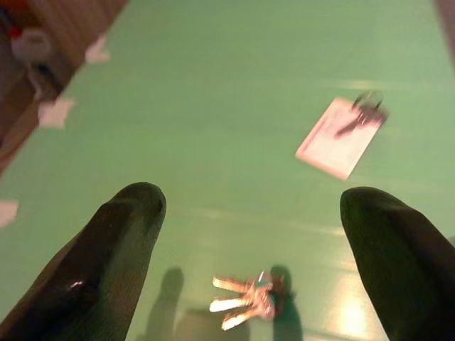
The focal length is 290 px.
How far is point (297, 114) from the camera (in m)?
0.32
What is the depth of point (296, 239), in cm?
24.3
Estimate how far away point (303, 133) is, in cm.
30.6
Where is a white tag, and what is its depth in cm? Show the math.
Pixel: (335, 154)
Edge pixels: (316, 124), (361, 154)
Size in the image = sqrt((361 - 316)^2 + (154 - 124)^2) = 54 px
Physical size: about 5.7 cm
Distance from the camera = focal length * physical size / size in the image = 290 * 5.7 / 54 = 30.6 cm
